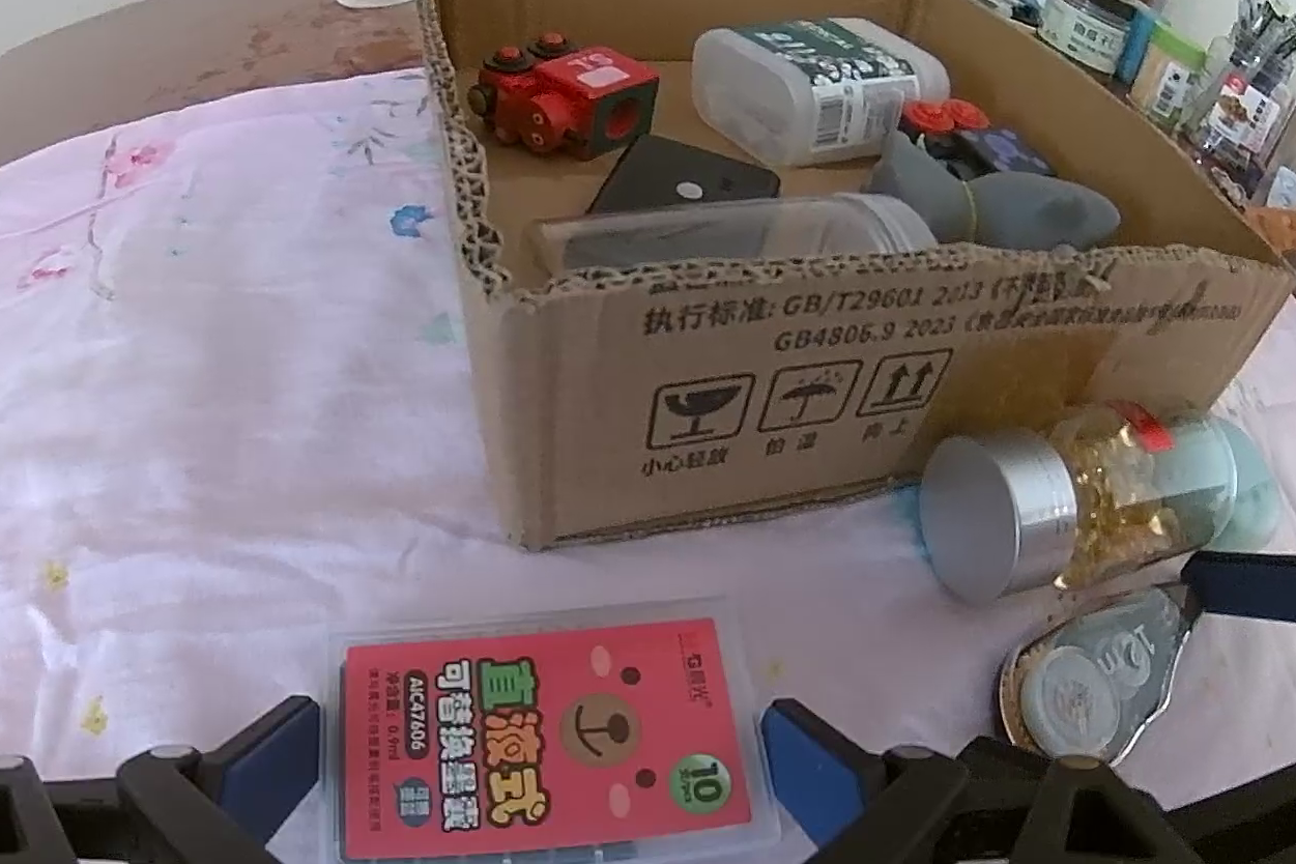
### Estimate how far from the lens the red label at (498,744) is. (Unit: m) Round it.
Approximately 0.14 m.

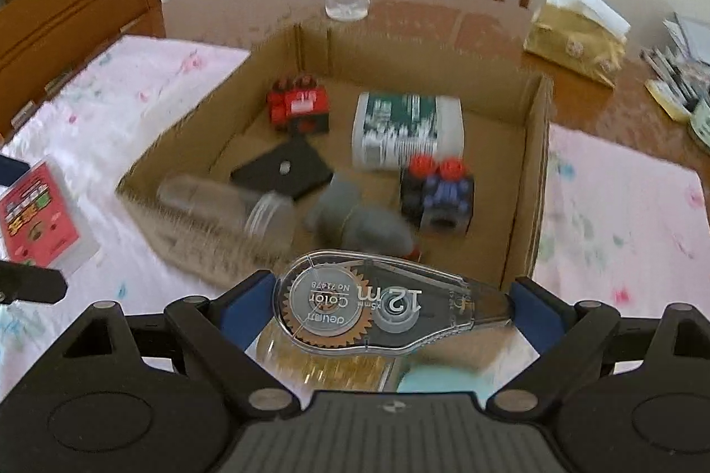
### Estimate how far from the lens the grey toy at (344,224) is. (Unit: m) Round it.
Approximately 0.25 m.

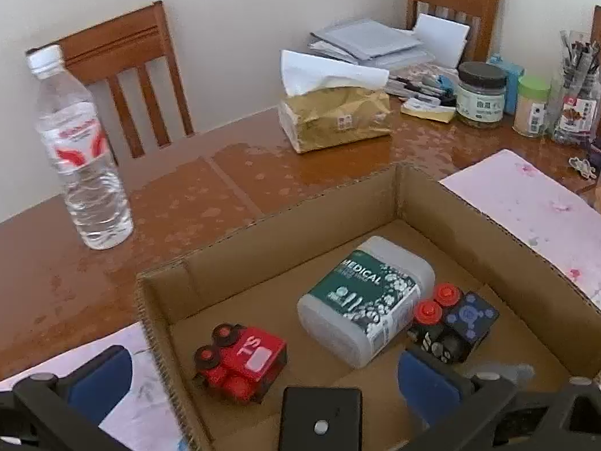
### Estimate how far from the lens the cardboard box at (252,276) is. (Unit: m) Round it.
Approximately 0.35 m.

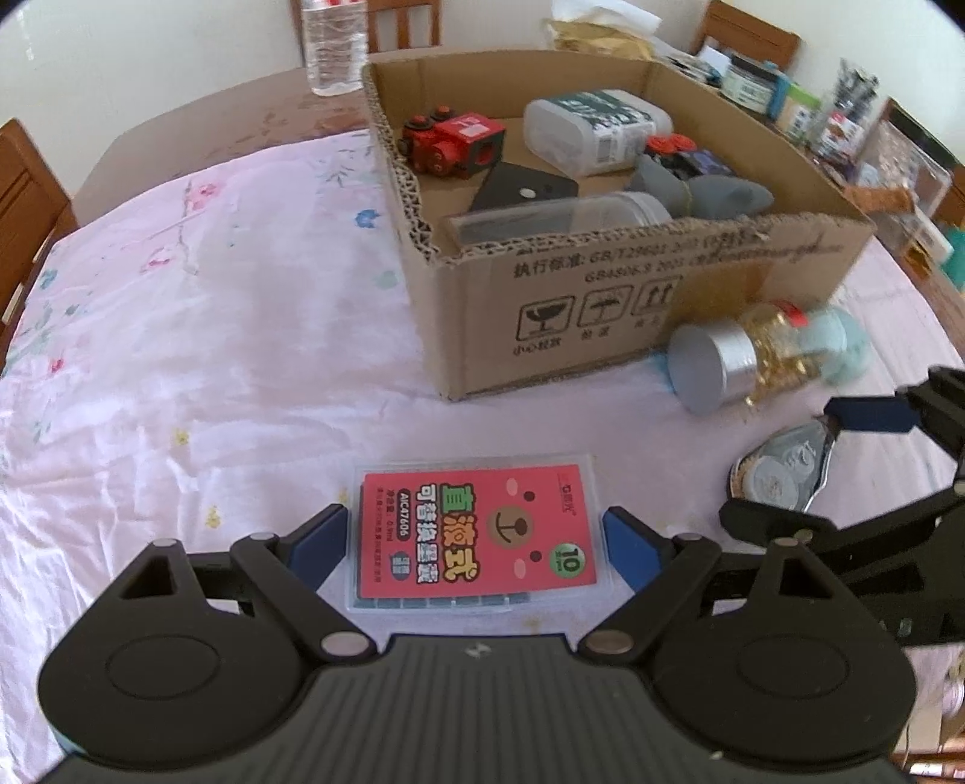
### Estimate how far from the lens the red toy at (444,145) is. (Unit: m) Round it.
Approximately 0.23 m.

